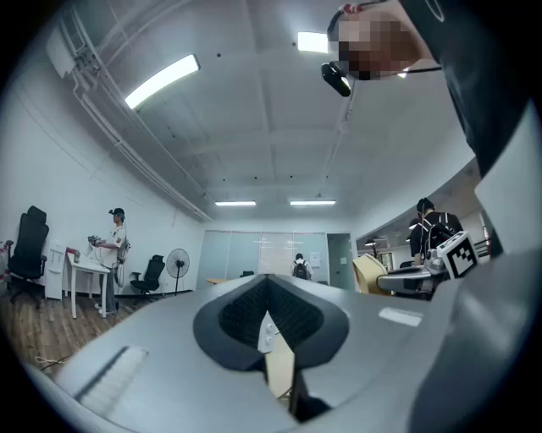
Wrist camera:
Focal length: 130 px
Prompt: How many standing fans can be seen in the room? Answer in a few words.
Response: Just one fan

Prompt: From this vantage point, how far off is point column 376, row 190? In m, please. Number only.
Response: 3.23

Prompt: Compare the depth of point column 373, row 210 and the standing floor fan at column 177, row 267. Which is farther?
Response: point column 373, row 210

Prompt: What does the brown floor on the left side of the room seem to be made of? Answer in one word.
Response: Wood

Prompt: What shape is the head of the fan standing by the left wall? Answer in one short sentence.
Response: The head of the fan is round.

